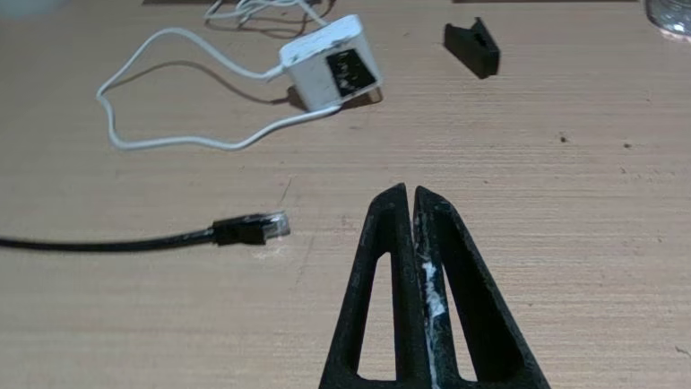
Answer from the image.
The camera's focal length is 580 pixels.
<question>Camera distance of the white adapter seen at (x=332, y=63) (m)? A rough figure will do.</question>
<answer>0.40 m</answer>
<question>Please determine how far apart the white adapter seen at (x=332, y=63) and the spot at (x=6, y=254) are. [m] A rough figure will do.</question>
<answer>0.23 m</answer>
<question>Tell me how far into the scene the spot at (x=467, y=60) sits, measured from the camera. [m] A rough figure will do.</question>
<answer>0.46 m</answer>
